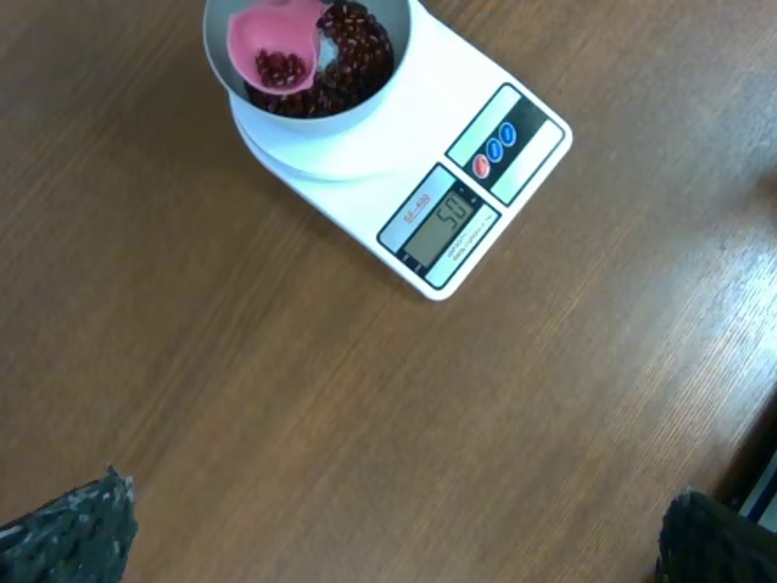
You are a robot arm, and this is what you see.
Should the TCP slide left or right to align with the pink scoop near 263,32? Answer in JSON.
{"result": "left"}
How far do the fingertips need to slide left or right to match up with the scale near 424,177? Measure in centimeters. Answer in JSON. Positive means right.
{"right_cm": 1.1}
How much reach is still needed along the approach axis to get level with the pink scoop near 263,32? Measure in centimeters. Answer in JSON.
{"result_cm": 31.7}
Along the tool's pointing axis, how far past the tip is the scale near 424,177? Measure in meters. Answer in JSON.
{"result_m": 0.308}
